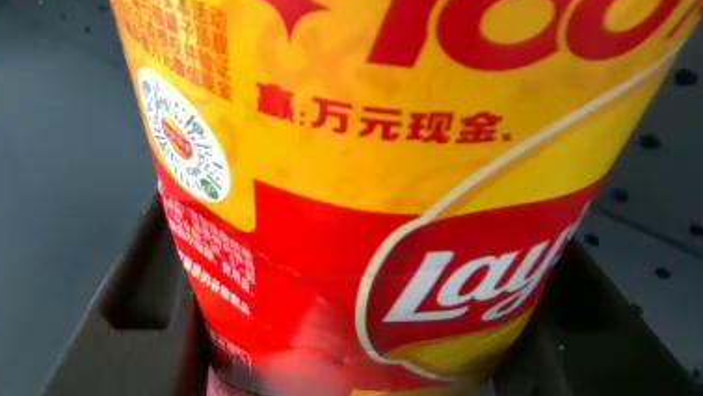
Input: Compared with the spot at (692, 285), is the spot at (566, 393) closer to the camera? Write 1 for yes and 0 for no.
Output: 1
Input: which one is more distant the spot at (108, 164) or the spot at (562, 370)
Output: spot at (108, 164)
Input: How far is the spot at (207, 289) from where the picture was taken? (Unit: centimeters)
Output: 7.6
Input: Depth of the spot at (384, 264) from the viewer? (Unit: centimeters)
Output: 6.2
